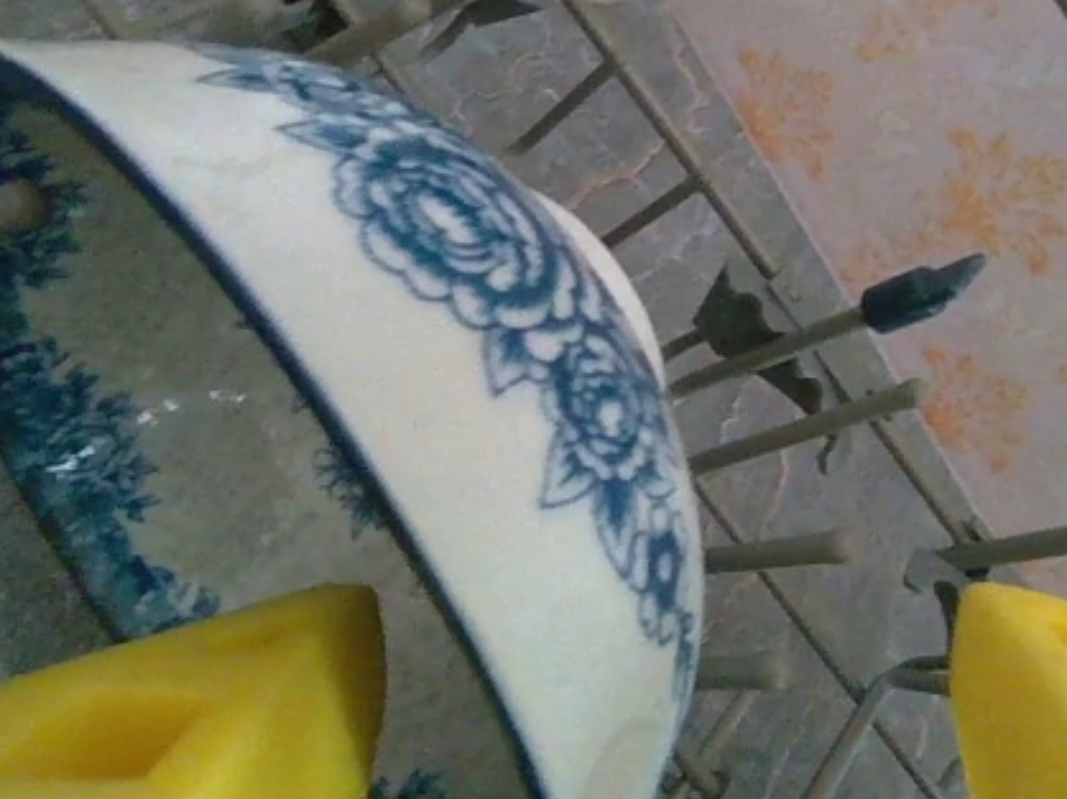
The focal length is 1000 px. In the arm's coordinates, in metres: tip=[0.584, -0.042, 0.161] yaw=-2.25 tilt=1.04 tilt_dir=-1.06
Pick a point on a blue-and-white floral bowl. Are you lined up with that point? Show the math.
Blue-and-white floral bowl: at (430, 317)
Where the gripper would land if it went straight down: (672, 632)
Error right in the image ≈ -0.031 m
Error up in the image ≈ 0.020 m
Image right, in the arm's axes = (cos(yaw), sin(yaw)) = (cos(-2.25), sin(-2.25)) = (-0.628, -0.778)
Image up, in the arm's axes = (-sin(yaw), cos(yaw)) = (0.778, -0.628)
Move = error right · image right + error up · image up = -0.031 · (-0.628, -0.778) + 0.020 · (0.778, -0.628) = (0.035, 0.012) m
New position = tip + move = (0.584, -0.042) + (0.035, 0.012) = (0.619, -0.030) m
Distance to move = √(0.035² + 0.012²) = 0.037 m
Lined up (within 0.02 m)? 0.037 ≥ 0.02, so no
